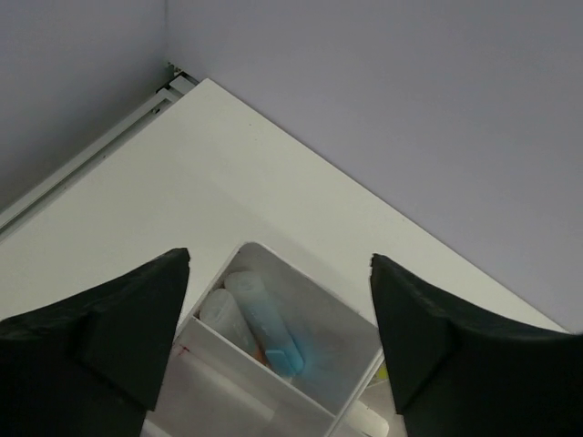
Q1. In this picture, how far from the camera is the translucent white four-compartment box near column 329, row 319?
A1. 20.4 cm.

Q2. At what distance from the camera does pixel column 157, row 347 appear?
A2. 11.9 cm.

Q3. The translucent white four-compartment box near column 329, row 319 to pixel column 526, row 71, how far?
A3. 22.5 cm.

